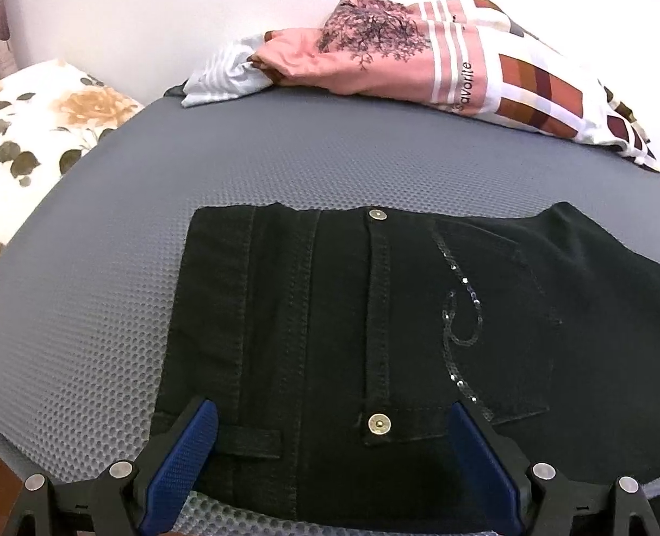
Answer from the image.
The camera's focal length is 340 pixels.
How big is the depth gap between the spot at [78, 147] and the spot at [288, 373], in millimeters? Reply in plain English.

Just about 248 mm.

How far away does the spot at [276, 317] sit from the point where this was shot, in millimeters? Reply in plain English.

Close to 149 mm.

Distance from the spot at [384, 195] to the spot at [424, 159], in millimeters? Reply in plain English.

About 91 mm apart.

